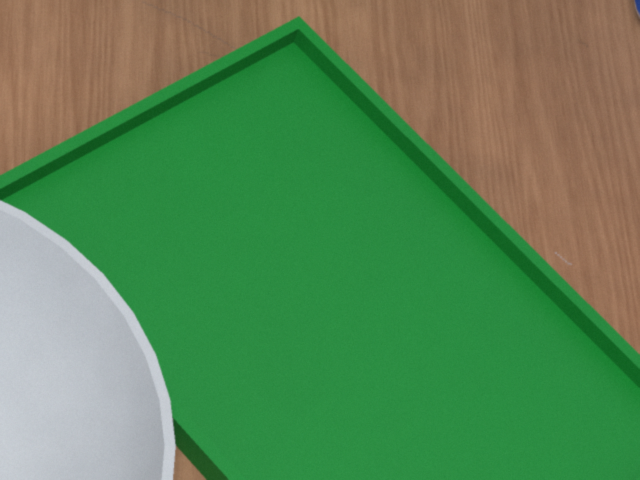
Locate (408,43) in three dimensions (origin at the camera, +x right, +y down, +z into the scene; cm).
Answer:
(3.1, -6.9, 76.9)

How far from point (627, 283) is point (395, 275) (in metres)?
0.082

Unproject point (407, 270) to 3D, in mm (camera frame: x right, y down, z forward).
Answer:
(28, 10, 705)

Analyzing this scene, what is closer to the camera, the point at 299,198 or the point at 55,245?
the point at 55,245

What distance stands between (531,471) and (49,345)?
0.501 feet

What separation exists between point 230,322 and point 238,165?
2.44 inches

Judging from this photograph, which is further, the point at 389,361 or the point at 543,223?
the point at 543,223

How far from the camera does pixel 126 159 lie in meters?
0.704

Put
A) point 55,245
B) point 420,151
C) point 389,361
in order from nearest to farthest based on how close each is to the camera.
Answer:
point 55,245, point 389,361, point 420,151

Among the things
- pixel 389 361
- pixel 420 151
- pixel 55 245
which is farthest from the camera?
pixel 420 151

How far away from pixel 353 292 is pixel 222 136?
0.070 m

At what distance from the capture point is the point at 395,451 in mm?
663

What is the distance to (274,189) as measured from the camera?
711 mm

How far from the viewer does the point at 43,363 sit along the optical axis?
63.0cm

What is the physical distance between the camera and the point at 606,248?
735 millimetres

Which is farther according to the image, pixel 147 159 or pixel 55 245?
pixel 147 159

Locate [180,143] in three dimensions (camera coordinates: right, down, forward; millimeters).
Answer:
(-45, -31, 713)

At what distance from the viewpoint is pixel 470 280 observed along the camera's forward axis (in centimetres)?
70.9

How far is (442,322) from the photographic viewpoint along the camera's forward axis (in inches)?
27.40

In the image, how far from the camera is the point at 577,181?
0.750 meters

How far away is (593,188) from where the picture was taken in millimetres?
750

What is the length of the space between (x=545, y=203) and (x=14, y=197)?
180 millimetres
